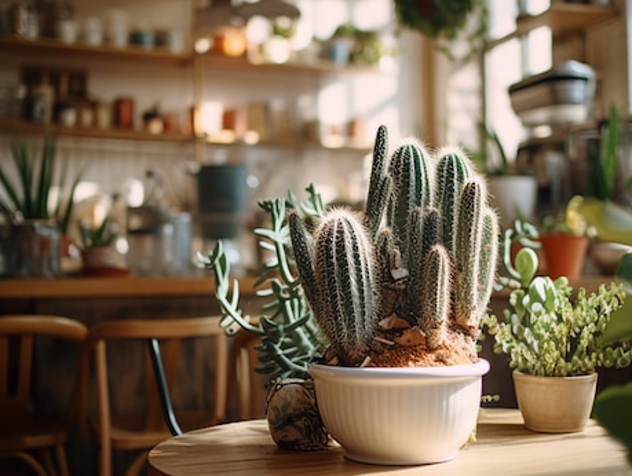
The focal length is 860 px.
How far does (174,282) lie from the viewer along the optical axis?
2800mm

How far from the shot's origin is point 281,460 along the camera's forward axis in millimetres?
1040

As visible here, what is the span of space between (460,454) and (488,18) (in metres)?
4.68

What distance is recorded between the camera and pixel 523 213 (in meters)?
3.63

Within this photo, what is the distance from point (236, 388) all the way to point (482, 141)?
2991mm

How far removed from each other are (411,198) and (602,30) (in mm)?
3437

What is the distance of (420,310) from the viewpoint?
3.31 feet

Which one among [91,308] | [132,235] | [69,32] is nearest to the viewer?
[91,308]

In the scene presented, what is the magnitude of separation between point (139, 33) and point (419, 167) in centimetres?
421

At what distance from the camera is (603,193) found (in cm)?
337

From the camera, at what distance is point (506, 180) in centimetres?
364

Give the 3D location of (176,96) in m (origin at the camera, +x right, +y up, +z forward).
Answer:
(-0.86, 0.87, 5.34)

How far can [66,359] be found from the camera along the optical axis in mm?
2737

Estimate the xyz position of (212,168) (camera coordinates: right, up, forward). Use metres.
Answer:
(-0.47, 0.31, 3.91)

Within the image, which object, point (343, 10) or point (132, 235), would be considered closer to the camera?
point (132, 235)

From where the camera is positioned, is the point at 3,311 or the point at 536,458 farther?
the point at 3,311

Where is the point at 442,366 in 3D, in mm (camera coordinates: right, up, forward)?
(142, -144, 961)

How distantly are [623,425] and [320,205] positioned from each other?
0.76 metres

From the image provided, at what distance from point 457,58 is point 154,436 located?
388 cm

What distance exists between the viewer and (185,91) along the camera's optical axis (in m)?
5.36

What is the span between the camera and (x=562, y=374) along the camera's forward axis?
1190mm

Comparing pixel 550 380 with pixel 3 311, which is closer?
pixel 550 380

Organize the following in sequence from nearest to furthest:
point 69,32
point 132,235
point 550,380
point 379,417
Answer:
point 379,417
point 550,380
point 132,235
point 69,32
